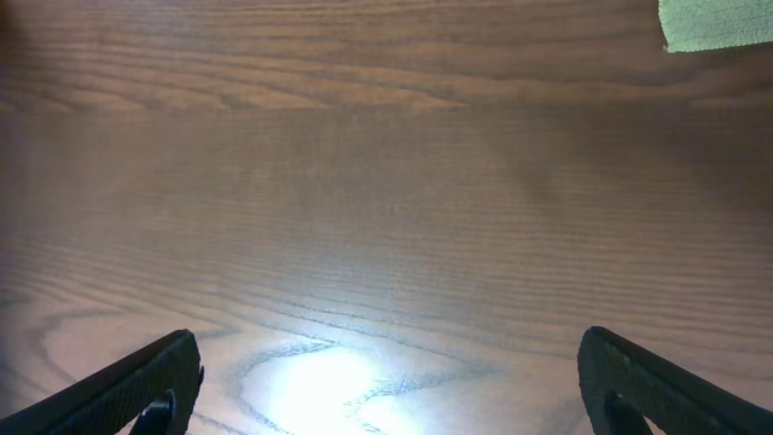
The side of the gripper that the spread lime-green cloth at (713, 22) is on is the right.
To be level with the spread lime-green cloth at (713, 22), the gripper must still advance 7.9 in.
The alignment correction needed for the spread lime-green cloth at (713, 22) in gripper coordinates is 8.1 in right and 3.2 in up.
